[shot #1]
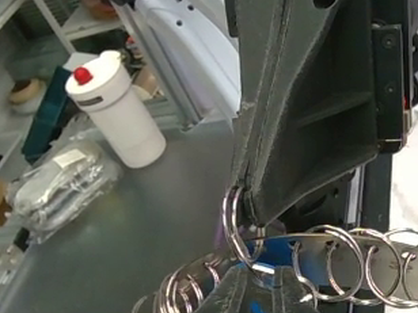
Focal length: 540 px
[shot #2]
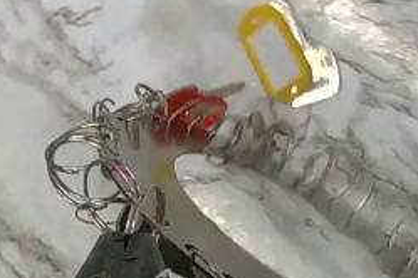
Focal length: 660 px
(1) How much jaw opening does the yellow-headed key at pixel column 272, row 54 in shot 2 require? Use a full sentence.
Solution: The yellow-headed key at pixel column 272, row 54 in shot 2 has a width of 27 millimeters.
